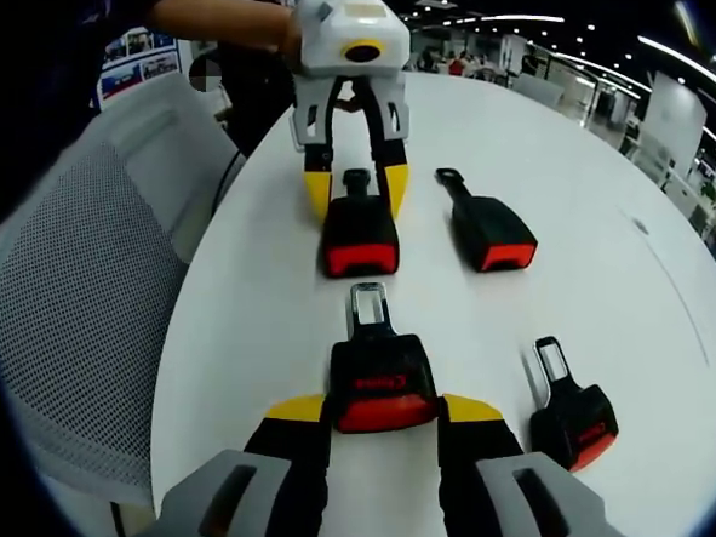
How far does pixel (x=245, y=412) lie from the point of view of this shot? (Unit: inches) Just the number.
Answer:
4.9
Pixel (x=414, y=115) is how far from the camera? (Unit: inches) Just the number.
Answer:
18.1
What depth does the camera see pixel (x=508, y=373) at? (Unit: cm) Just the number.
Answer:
13.1
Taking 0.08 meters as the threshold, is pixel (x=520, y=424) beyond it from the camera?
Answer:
yep
